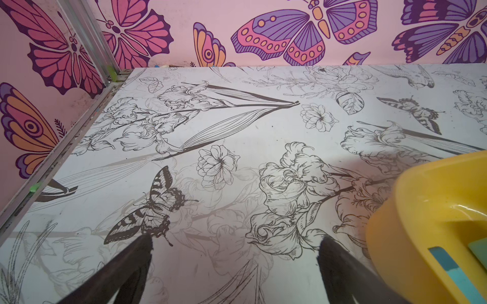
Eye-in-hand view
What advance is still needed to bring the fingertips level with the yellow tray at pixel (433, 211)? The yellow tray: 6.3 cm.
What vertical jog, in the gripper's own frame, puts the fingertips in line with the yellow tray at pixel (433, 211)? You'd move 4.1 cm down.
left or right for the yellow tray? The answer is right.
